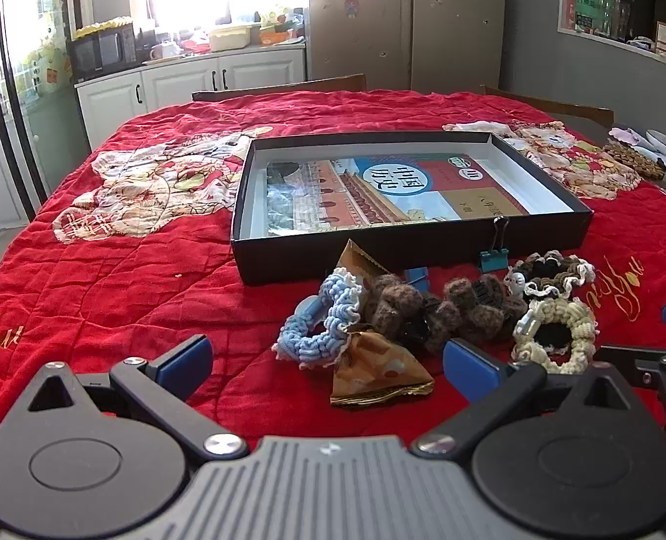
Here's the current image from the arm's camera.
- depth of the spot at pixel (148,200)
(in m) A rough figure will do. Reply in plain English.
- From the viewpoint of this photo, the spot at pixel (148,200) is 0.38 metres away.
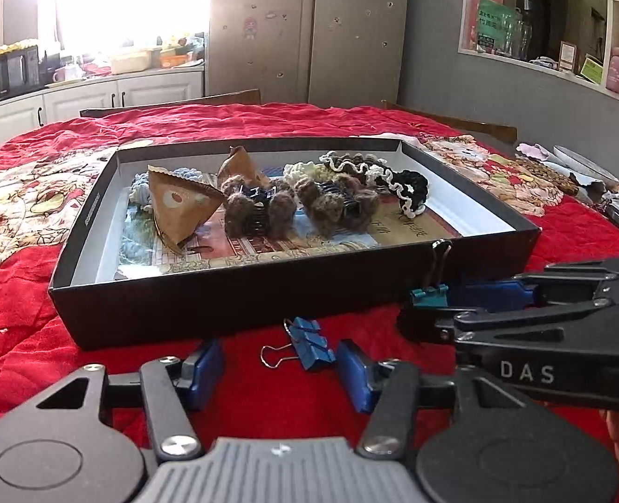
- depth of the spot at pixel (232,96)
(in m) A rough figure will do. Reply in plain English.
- From the viewpoint of this photo, the spot at pixel (232,96) is 0.80 metres away.
